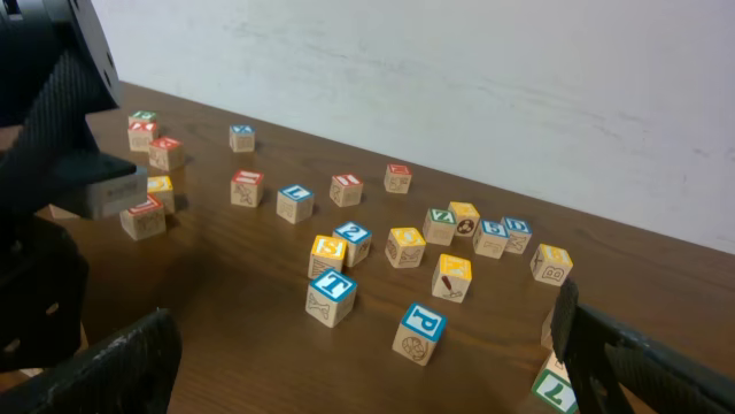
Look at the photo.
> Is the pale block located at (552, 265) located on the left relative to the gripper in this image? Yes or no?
no
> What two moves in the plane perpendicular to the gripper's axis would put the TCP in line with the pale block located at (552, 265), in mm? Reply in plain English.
The sideways and vertical offset from the gripper's axis to the pale block located at (552, 265) is 203 mm to the right and 155 mm down.
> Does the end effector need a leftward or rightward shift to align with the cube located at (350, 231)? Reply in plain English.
To line up with the cube located at (350, 231), the gripper must shift left.
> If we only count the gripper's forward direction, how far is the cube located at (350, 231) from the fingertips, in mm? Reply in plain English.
The axial distance from the jaws to the cube located at (350, 231) is 256 mm.
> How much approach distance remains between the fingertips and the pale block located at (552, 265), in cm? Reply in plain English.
In the pointing direction, the distance still to close between the jaws and the pale block located at (552, 265) is 27.0 cm.
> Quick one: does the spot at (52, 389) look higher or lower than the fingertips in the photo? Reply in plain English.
The spot at (52, 389) is lower in the photo.
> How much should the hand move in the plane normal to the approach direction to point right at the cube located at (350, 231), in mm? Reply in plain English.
The sideways and vertical offset from the gripper's axis to the cube located at (350, 231) is 15 mm to the left and 107 mm down.
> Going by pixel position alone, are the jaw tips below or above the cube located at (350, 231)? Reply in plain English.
In the camera image, the jaw tips are below the cube located at (350, 231).
